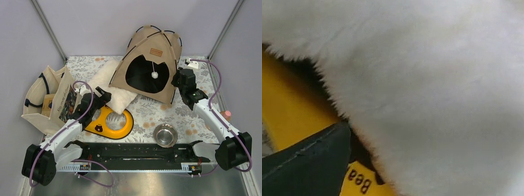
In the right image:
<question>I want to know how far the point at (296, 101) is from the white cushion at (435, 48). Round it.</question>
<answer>8cm</answer>
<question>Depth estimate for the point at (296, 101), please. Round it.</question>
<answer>20cm</answer>
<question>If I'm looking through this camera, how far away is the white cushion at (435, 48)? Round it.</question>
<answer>16cm</answer>
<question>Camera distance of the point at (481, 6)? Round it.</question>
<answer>16cm</answer>
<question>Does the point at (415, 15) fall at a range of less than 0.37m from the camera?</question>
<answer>yes</answer>
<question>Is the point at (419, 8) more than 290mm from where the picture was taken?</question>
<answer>no</answer>
